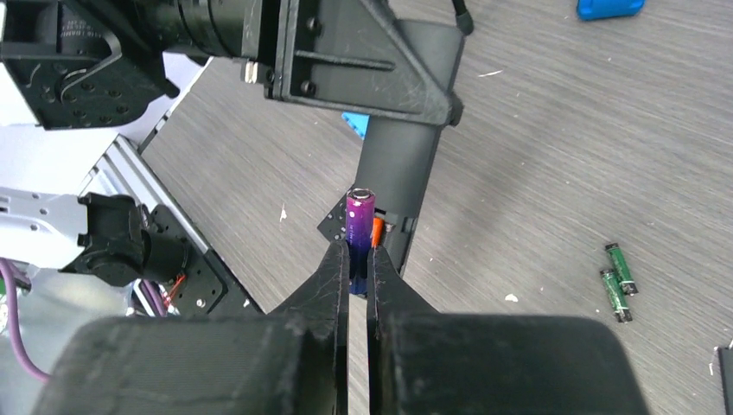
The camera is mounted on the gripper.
I'd like the distance from the camera to the surface at 360,233. 136 mm
How far is the purple battery seen at 360,213 away from the surface at 620,220? 291 mm
Is the surface at 716,219 farther from the camera than the purple battery seen at 360,213? Yes
What distance separates the surface at 594,126 from the camera? 353 mm
Looking at this photo, is the surface at 620,220 or the surface at 360,148 farther from where the picture was taken? The surface at 360,148
If I'm looking through this camera, how far away is the surface at 507,54? 410 mm
